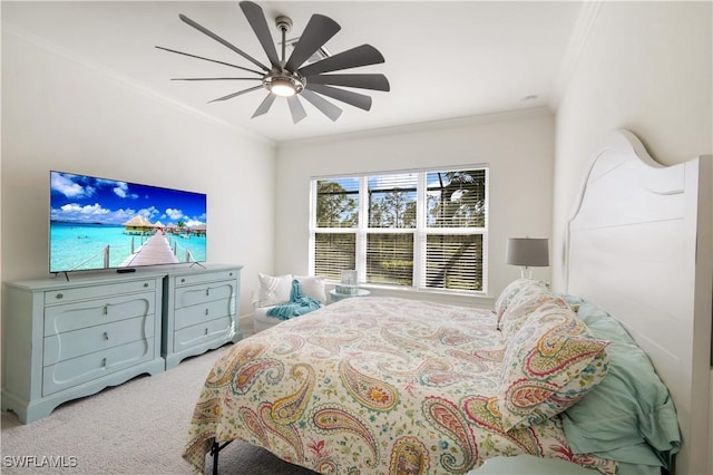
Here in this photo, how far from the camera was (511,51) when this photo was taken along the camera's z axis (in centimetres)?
249

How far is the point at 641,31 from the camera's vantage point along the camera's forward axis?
1424 millimetres

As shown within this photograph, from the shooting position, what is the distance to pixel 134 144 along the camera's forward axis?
321 centimetres

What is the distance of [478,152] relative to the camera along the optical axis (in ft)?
12.7

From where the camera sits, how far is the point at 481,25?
219 centimetres

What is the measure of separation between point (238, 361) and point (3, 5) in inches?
110

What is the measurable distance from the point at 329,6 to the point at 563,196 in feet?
8.29

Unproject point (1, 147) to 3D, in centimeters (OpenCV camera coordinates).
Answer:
(-259, -65, 234)

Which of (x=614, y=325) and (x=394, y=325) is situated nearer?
(x=614, y=325)

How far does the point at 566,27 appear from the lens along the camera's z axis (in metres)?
2.20

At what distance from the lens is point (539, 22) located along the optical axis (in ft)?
7.12

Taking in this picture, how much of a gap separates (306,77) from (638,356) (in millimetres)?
2245

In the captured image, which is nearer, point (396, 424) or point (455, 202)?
point (396, 424)

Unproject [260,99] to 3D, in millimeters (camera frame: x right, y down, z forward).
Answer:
(-1043, -1489, 3479)

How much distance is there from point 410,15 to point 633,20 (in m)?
1.21

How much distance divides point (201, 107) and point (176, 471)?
346 centimetres

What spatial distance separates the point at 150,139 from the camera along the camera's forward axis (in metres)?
3.35

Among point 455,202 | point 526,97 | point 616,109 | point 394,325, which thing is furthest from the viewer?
point 455,202

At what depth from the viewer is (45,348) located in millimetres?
2227

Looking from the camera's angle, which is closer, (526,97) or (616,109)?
(616,109)

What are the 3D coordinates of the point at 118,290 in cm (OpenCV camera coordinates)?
(-197, 44, 267)

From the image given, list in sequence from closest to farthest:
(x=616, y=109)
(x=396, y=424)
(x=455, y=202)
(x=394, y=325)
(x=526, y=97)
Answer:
(x=396, y=424)
(x=616, y=109)
(x=394, y=325)
(x=526, y=97)
(x=455, y=202)

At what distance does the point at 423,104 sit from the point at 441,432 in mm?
3204
